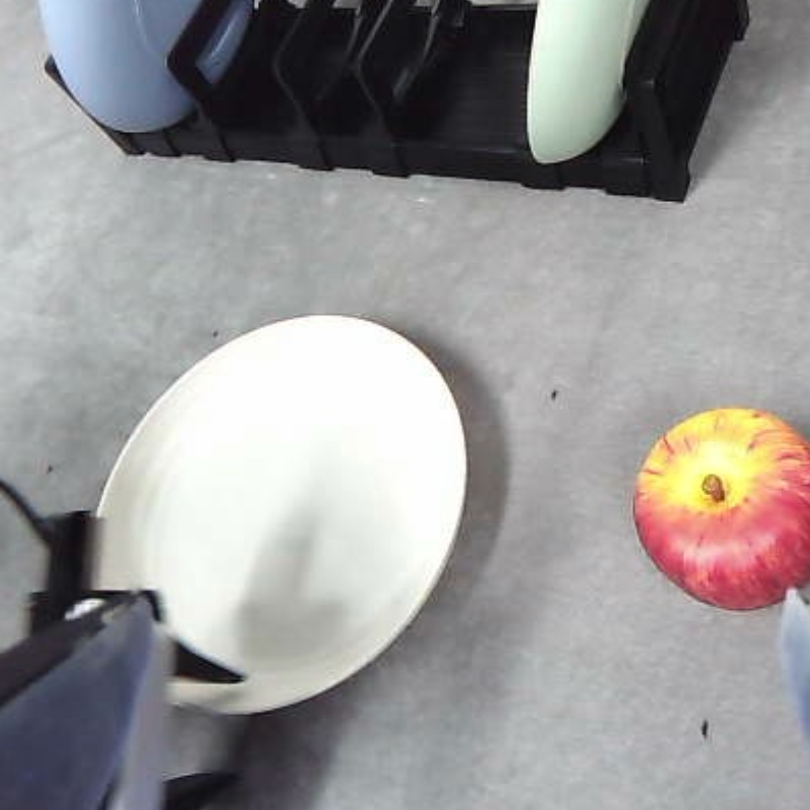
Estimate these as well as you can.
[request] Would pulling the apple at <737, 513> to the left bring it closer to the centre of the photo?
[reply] yes
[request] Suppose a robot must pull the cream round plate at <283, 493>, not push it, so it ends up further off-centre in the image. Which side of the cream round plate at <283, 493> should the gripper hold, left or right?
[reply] left
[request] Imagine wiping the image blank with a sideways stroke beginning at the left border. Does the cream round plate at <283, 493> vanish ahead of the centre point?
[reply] yes
